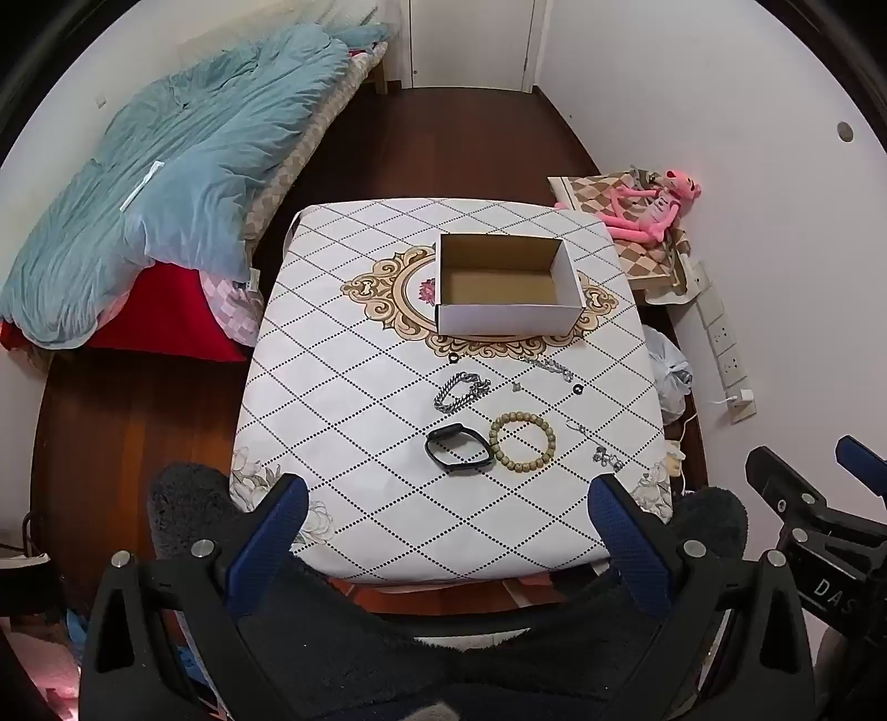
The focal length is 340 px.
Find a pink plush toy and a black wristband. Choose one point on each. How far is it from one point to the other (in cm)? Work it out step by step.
Pink plush toy: pixel (679, 188), depth: about 67.0 cm
Black wristband: pixel (448, 431), depth: about 38.3 cm
Difference in the image plane: about 86.7 cm
Depth difference = 67.0 - 38.3 = 28.7 cm
Distance = sqrt(difference in the image plane^2 + depth difference^2) = sqrt(86.7^2 + 28.7^2) = 91.3 cm
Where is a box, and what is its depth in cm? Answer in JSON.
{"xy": [494, 284], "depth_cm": 47.5}
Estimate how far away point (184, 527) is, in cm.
25.6
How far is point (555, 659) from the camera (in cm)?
23.2
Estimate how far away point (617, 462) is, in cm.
37.6
